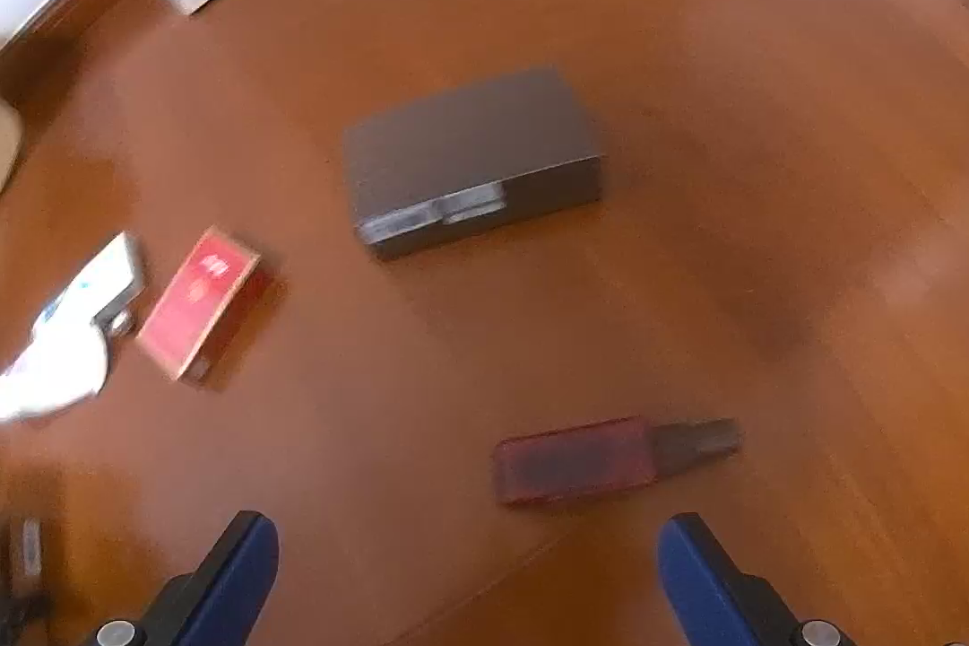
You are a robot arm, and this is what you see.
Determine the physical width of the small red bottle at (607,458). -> 3 cm, roughly.
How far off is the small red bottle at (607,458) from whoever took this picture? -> Somewhere near 24 cm.
